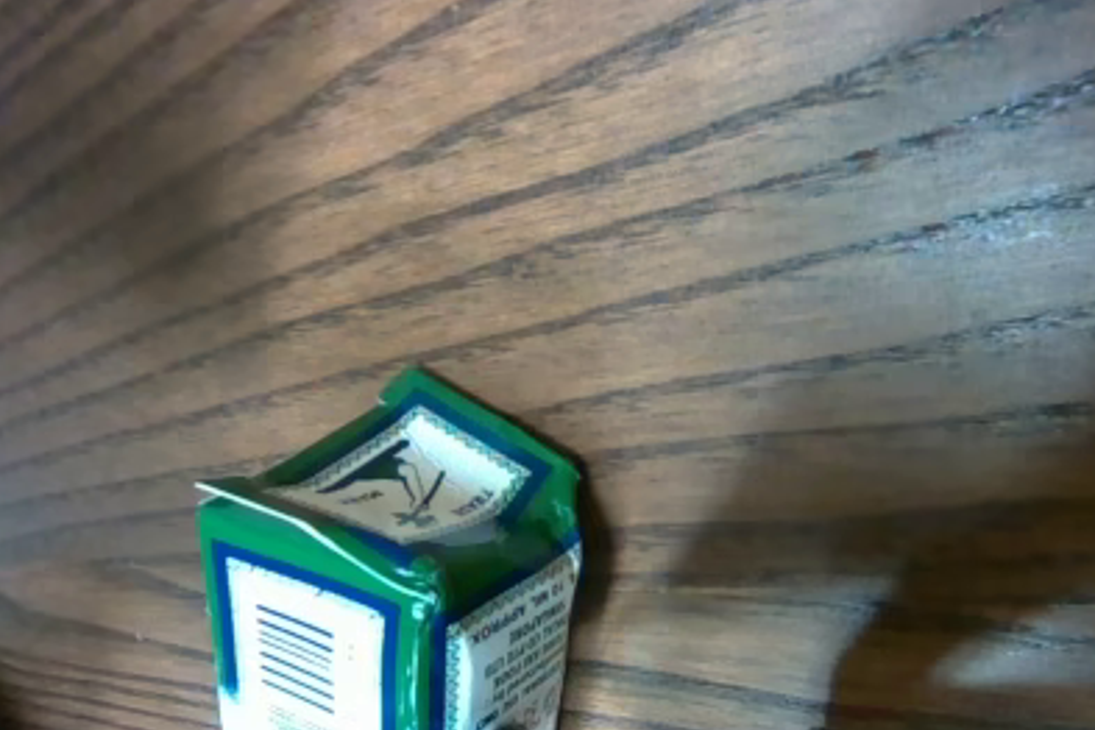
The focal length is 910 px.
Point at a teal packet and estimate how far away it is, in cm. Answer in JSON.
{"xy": [394, 547], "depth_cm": 8.2}
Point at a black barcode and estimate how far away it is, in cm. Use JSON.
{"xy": [293, 642], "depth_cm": 8.6}
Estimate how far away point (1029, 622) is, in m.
0.08
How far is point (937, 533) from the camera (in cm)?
8.5
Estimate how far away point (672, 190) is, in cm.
8.6
